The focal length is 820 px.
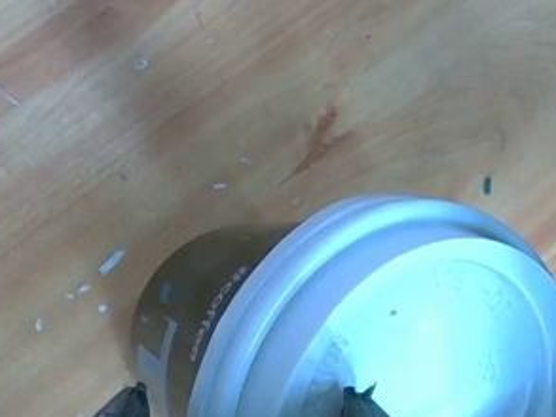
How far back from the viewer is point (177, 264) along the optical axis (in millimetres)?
228

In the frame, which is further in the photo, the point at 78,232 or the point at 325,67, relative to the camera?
the point at 325,67

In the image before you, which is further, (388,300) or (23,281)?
(23,281)

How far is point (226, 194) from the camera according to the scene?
0.793ft

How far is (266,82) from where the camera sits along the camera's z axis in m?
0.24

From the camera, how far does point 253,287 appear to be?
0.14 metres

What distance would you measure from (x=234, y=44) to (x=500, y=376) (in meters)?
0.13

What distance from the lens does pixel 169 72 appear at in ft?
0.76

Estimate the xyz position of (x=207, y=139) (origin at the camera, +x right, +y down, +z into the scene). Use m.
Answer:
(-0.020, -0.019, 0.238)

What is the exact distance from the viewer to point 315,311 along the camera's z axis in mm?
139

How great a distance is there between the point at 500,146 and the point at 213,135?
0.10 metres

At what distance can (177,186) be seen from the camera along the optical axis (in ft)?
0.77

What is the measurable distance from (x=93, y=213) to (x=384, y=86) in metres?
0.10

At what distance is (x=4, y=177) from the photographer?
0.698 feet

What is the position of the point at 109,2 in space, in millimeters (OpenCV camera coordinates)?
(-45, -54, 223)

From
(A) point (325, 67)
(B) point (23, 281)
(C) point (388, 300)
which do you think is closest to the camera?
(C) point (388, 300)

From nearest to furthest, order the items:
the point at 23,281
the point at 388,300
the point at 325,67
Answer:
the point at 388,300 < the point at 23,281 < the point at 325,67

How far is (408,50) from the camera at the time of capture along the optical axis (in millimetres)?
267

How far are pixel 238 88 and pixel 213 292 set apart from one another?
7.2 cm

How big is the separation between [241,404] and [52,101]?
0.373 feet

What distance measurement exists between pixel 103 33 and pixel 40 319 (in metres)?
0.08

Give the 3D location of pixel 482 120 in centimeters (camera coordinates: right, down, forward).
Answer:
(6.8, -2.9, 28.2)

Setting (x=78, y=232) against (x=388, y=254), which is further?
(x=78, y=232)
